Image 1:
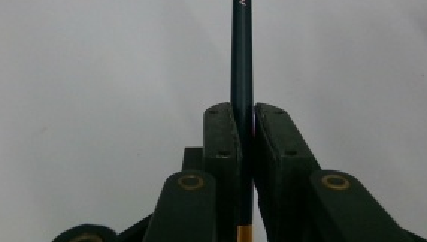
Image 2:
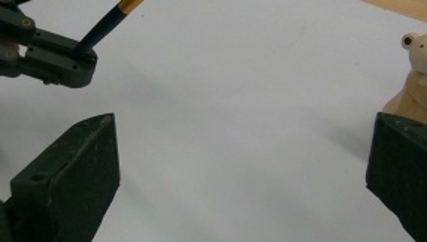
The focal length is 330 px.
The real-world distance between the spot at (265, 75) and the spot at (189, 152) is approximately 0.12 m.
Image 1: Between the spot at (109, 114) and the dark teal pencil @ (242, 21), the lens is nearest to the dark teal pencil @ (242, 21).
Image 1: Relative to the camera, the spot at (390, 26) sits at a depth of 0.18 m.
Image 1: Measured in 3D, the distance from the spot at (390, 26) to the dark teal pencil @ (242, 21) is 0.14 m.
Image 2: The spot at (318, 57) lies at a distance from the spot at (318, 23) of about 0.07 m.
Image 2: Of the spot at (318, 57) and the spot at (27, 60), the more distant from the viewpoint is the spot at (318, 57).
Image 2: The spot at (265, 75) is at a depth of 0.32 m.
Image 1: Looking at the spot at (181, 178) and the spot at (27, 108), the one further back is the spot at (27, 108).
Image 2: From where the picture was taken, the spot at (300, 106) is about 0.29 m away.
